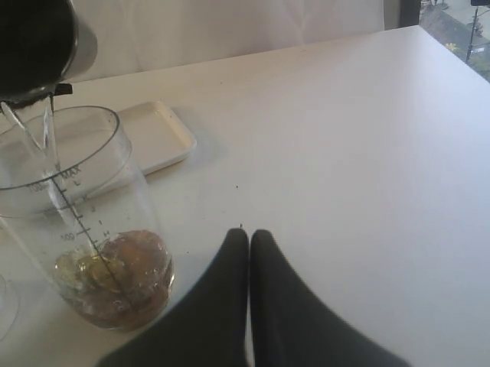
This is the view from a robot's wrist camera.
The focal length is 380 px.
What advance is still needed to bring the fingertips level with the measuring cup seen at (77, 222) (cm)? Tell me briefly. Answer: Looks like 8.6 cm.
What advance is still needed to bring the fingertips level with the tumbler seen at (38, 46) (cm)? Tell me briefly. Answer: Looks like 11.6 cm.
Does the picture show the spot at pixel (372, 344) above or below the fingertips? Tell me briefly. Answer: The spot at pixel (372, 344) appears below the fingertips in the picture.
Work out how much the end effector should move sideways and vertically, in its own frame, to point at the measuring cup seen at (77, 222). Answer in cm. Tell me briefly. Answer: You'd move 9.2 cm left and 2.9 cm down.
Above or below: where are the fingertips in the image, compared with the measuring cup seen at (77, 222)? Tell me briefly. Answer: The fingertips appear below the measuring cup seen at (77, 222) in the image.
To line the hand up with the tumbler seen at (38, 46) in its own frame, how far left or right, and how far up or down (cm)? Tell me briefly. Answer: You'd move 11.1 cm left and 6.2 cm up.
